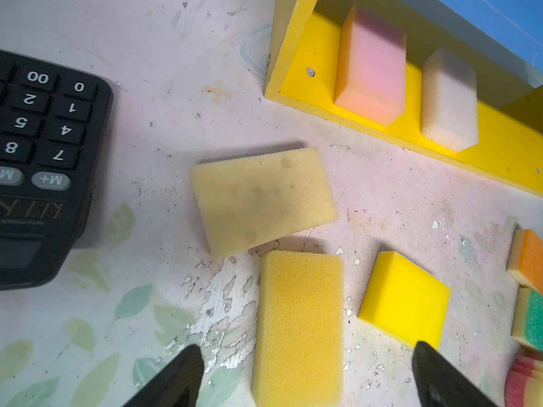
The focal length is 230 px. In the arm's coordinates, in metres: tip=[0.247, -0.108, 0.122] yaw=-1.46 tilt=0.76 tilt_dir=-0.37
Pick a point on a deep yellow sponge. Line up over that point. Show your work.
Deep yellow sponge: pixel (296, 377)
Spot straight below the gripper: (246, 309)
Gap right in the picture ≈ 0.034 m
Gap up in the picture ≈ -0.044 m
Picture right, in the arm's axes = (cos(yaw), sin(yaw)) = (cos(-1.46), sin(-1.46)) = (0.111, -0.994)
Picture up, in the arm's axes = (-sin(yaw), cos(yaw)) = (0.994, 0.111)
Move = gap right × picture right + gap up × picture up = 0.034 × (0.111, -0.994) + (-0.044) × (0.994, 0.111) = (-0.040, -0.039) m
Target = tip + move = (0.247, -0.108) + (-0.040, -0.039) = (0.207, -0.147) m
Distance to move = √((-0.040)² + (-0.039)²) = 0.056 m
Lined up before moving (within 0.02 m)? 0.056 ≥ 0.02, so no
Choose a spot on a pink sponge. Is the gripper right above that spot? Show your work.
Pink sponge: pixel (370, 85)
Spot straight below the gripper: (246, 309)
Gap right in the picture ≈ 0.104 m
Gap up in the picture ≈ 0.198 m
Picture right, in the arm's axes = (cos(yaw), sin(yaw)) = (cos(-1.46), sin(-1.46)) = (0.111, -0.994)
Picture up, in the arm's axes = (-sin(yaw), cos(yaw)) = (0.994, 0.111)
Move = gap right × picture right + gap up × picture up = 0.104 × (0.111, -0.994) + 0.198 × (0.994, 0.111) = (0.208, -0.081) m
Target = tip + move = (0.247, -0.108) + (0.208, -0.081) = (0.455, -0.189) m
Distance to move = √(0.208² + (-0.081)²) = 0.223 m
Lined up (within 0.02 m)? 0.223 ≥ 0.02, so no
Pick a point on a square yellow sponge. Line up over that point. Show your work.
Square yellow sponge: pixel (405, 302)
Spot straight below the gripper: (246, 309)
Gap right in the picture ≈ 0.148 m
Gap up in the picture ≈ 0.001 m
Picture right, in the arm's axes = (cos(yaw), sin(yaw)) = (cos(-1.46), sin(-1.46)) = (0.111, -0.994)
Picture up, in the arm's axes = (-sin(yaw), cos(yaw)) = (0.994, 0.111)
Move = gap right × picture right + gap up × picture up = 0.148 × (0.111, -0.994) + 0.001 × (0.994, 0.111) = (0.017, -0.147) m
Target = tip + move = (0.247, -0.108) + (0.017, -0.147) = (0.264, -0.255) m
Distance to move = √(0.017² + (-0.147)²) = 0.148 m
Lined up before moving (within 0.02 m)? 0.148 ≥ 0.02, so no
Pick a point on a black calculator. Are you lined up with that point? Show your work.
Black calculator: pixel (44, 103)
Spot straight below the gripper: (246, 309)
Gap right in the picture ≈ -0.138 m
Gap up in the picture ≈ 0.132 m
Picture right, in the arm's axes = (cos(yaw), sin(yaw)) = (cos(-1.46), sin(-1.46)) = (0.111, -0.994)
Picture up, in the arm's axes = (-sin(yaw), cos(yaw)) = (0.994, 0.111)
Move = gap right × picture right + gap up × picture up = -0.138 × (0.111, -0.994) + 0.132 × (0.994, 0.111) = (0.116, 0.152) m
Target = tip + move = (0.247, -0.108) + (0.116, 0.152) = (0.363, 0.044) m
Distance to move = √(0.116² + 0.152²) = 0.191 m
Lined up (within 0.02 m)? 0.191 ≥ 0.02, so no
